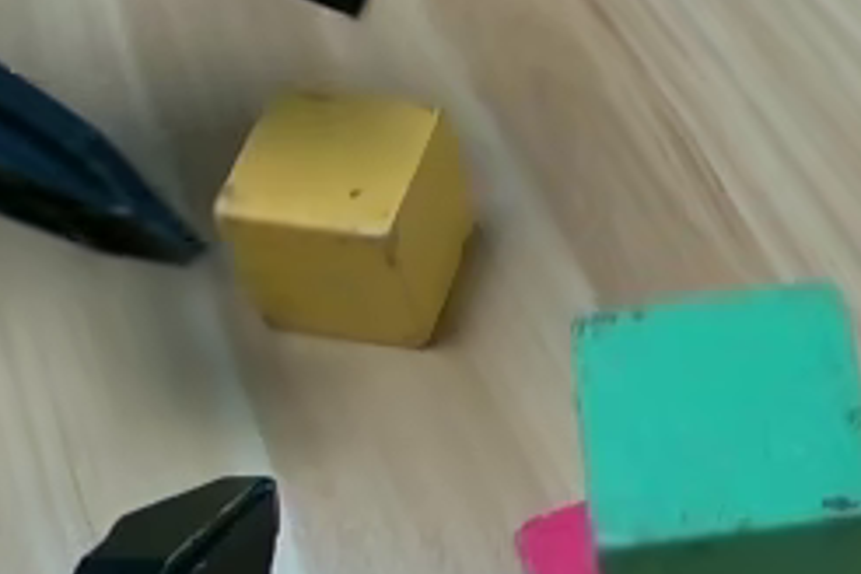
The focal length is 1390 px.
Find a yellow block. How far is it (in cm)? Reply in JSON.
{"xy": [341, 211], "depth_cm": 27.9}
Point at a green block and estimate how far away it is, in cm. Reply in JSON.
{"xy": [736, 484], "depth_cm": 19.0}
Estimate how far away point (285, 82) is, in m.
0.359
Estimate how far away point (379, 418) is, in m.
0.298
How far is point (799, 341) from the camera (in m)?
0.201
